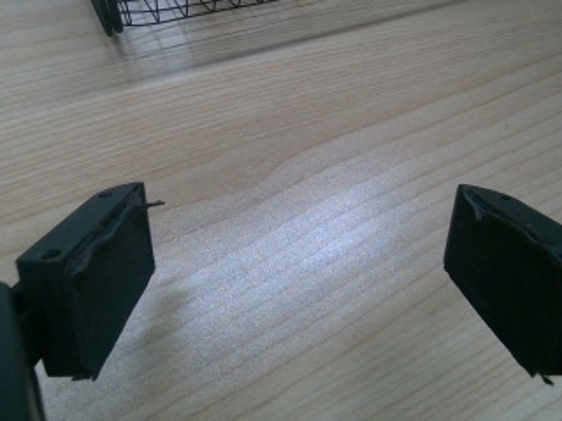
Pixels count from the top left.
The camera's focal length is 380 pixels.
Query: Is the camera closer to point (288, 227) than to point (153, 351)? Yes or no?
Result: No.
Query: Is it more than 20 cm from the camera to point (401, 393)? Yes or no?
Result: No.
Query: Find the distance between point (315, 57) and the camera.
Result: Around 18.3 cm.
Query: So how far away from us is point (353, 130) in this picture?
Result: Around 16.4 cm.
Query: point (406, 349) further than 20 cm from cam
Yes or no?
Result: No.
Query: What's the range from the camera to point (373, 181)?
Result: Around 15.3 cm.
